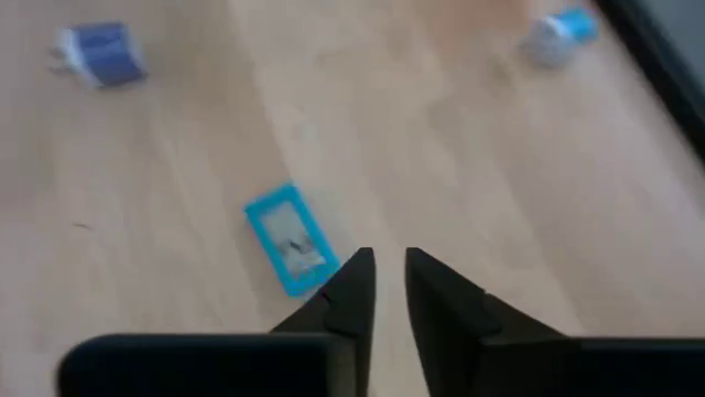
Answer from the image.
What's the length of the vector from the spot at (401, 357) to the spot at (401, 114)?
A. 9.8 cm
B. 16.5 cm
B
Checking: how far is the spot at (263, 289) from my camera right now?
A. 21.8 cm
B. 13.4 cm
A
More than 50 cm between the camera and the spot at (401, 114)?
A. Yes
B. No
B
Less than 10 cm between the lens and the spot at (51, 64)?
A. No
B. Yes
A
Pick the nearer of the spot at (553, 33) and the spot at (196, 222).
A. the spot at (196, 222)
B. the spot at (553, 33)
A
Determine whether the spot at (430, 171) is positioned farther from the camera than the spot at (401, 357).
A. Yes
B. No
A
